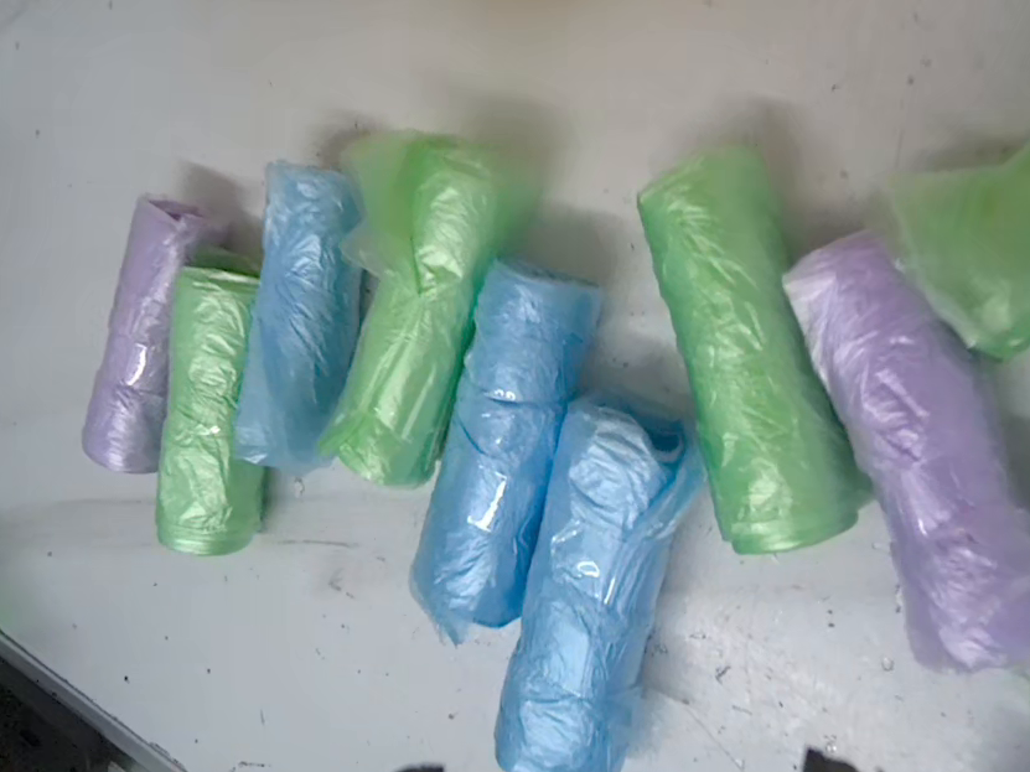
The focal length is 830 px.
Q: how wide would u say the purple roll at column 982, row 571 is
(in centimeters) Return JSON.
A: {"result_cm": 3.3}
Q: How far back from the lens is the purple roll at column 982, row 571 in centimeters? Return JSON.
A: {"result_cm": 19.8}
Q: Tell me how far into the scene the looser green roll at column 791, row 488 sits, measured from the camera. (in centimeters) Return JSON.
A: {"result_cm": 21.9}
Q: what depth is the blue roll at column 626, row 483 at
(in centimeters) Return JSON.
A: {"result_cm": 24.0}
